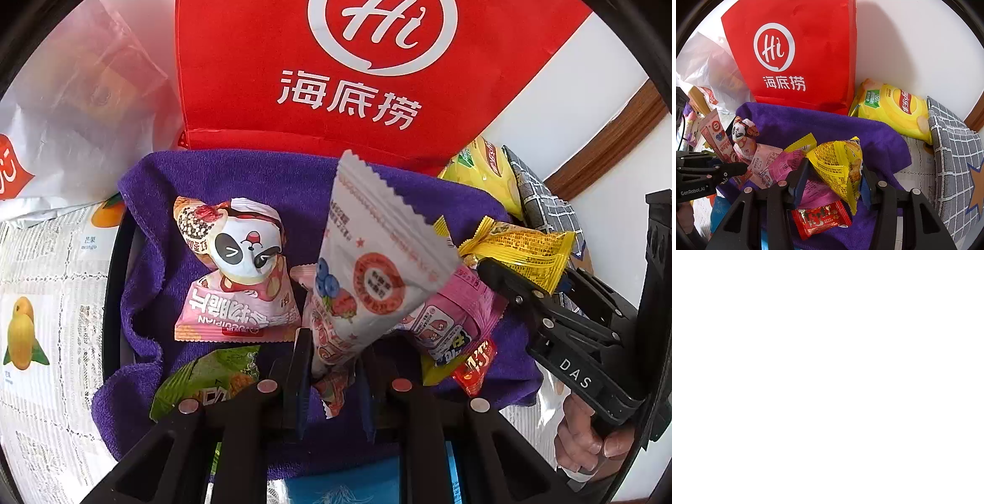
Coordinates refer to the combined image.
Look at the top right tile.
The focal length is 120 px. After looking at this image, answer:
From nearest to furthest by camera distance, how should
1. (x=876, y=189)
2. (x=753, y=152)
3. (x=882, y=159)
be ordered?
(x=876, y=189), (x=882, y=159), (x=753, y=152)

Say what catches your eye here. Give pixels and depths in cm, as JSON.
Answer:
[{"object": "pink packet", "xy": [785, 167], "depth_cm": 11.9}, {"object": "crinkly yellow packet", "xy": [839, 165], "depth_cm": 9.0}, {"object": "red bag", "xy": [799, 57], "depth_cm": 13.0}, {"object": "yellow crisp bag", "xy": [893, 109], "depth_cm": 19.3}, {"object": "red packet", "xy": [820, 219], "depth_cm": 11.6}]

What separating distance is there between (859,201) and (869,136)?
0.325 feet

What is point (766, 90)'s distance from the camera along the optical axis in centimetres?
20.2

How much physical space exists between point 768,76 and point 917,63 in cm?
30.7

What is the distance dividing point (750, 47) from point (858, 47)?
21.0cm

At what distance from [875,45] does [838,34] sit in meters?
0.145

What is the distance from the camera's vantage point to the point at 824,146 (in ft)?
0.346

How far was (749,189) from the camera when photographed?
63 millimetres

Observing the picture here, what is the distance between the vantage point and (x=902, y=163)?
0.502 feet

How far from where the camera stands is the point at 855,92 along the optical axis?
0.828 feet

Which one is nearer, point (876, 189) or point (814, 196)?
point (876, 189)

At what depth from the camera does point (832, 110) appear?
0.196 meters

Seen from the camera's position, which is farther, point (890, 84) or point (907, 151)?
point (890, 84)

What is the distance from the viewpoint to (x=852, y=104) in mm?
213

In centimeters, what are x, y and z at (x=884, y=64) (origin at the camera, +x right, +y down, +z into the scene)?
(11.4, -14.6, 21.5)

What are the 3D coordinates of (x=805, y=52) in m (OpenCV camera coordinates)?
(-0.034, -0.097, 0.122)

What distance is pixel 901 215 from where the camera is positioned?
102 millimetres
